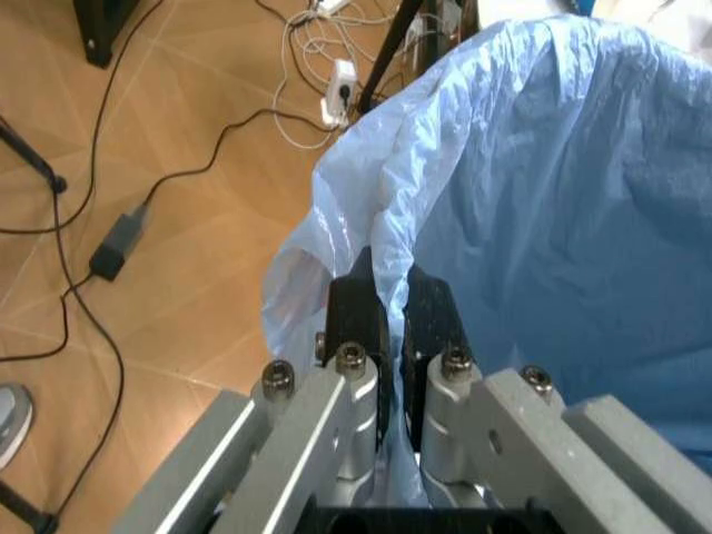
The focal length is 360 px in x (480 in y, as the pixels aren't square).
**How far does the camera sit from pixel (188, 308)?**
88.8cm

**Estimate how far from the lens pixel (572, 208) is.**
18.0cm

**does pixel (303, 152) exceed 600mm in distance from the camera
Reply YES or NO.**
YES

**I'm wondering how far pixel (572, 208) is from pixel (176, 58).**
131.6cm

